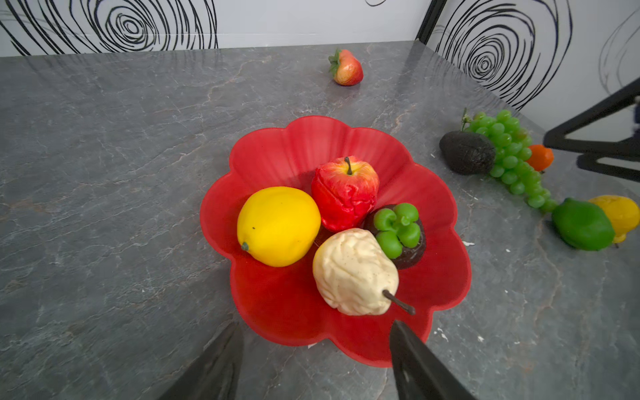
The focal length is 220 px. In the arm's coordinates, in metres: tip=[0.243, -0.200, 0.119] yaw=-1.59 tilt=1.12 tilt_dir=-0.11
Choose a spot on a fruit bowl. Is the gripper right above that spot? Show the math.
Fruit bowl: pixel (294, 145)
Going straight down, the gripper lands at: (290, 358)
Error right in the picture: about -0.010 m
Error up in the picture: about 0.208 m
Picture right, in the arm's axes = (cos(yaw), sin(yaw)) = (cos(-1.59), sin(-1.59)) = (-0.019, -1.000)
Picture up, in the arm's axes = (-sin(yaw), cos(yaw)) = (1.000, -0.019)
Move = error right * picture right + error up * picture up = -0.010 * (-0.019, -1.000) + 0.208 * (1.000, -0.019) = (0.208, 0.006) m
Goal = tip + move = (0.243, -0.200) + (0.208, 0.006) = (0.451, -0.194) m
Length of the move = sqrt(0.208^2 + 0.006^2) = 0.208 m
Lined up (within 0.02 m)? 0.208 >= 0.02, so no
